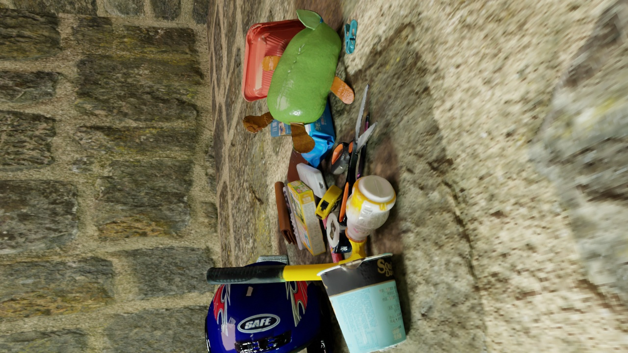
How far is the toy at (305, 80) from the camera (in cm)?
82.4
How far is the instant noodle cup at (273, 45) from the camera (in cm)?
95.2
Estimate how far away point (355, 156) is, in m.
0.722
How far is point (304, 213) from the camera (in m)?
0.917
